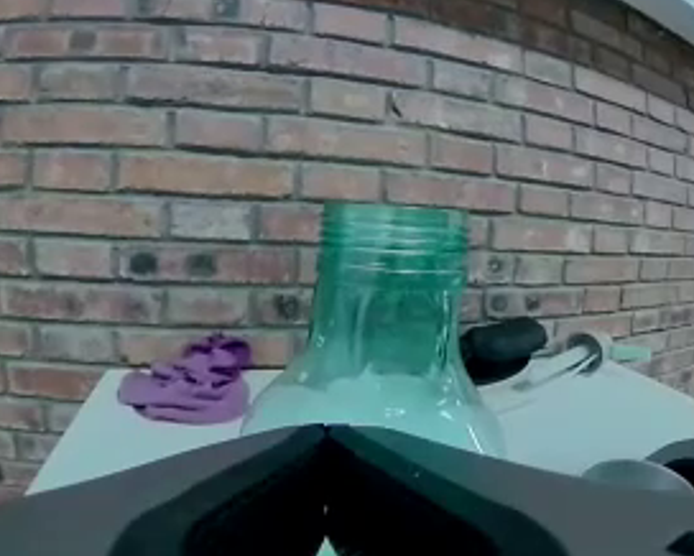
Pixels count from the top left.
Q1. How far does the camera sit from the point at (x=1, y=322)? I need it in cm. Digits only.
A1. 41.7

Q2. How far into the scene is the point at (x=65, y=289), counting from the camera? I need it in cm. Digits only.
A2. 43.5

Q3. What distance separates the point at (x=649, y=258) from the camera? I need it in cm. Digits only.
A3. 73.1

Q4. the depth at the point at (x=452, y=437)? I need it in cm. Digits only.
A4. 14.5

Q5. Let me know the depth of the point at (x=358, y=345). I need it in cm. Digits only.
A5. 14.6

